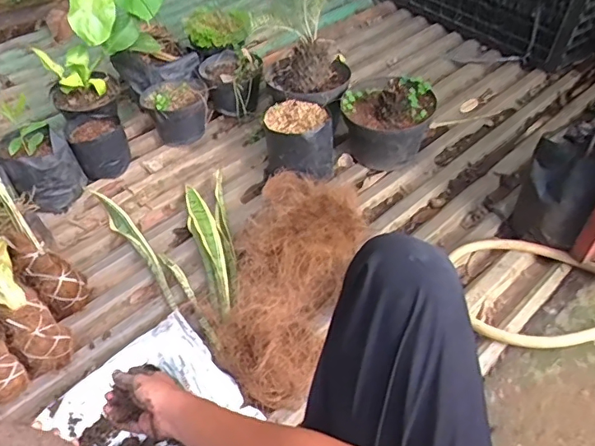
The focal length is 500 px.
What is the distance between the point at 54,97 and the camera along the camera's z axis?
1.226m

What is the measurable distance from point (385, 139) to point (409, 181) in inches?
4.72

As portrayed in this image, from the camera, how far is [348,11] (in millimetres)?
1824

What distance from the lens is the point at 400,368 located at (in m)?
0.436

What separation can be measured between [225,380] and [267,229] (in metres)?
0.296

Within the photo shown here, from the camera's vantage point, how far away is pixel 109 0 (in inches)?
45.48

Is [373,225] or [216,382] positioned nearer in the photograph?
[216,382]

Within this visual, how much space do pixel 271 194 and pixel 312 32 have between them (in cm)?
40.8

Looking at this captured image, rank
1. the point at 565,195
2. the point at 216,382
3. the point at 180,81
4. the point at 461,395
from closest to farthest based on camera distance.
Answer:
the point at 461,395
the point at 216,382
the point at 565,195
the point at 180,81

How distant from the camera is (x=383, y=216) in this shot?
108.1 cm

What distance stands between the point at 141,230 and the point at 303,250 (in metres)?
0.387

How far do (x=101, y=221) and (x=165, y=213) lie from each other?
144 mm

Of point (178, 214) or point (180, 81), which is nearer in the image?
point (178, 214)

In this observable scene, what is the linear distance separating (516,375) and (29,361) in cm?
80.2

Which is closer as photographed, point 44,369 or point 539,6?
point 44,369

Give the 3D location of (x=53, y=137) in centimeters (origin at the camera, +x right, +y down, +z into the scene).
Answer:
(-55.4, -19.3, 111.6)

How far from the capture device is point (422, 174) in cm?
118.8

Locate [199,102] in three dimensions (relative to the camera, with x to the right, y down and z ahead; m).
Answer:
(-0.239, -0.293, 1.213)

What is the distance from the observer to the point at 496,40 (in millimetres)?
1548

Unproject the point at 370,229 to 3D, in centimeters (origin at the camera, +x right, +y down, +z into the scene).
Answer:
(14.5, 1.4, 100.6)

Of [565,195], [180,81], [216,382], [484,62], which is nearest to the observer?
[216,382]

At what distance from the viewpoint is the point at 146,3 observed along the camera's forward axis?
3.767ft

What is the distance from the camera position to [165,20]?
1.765 metres
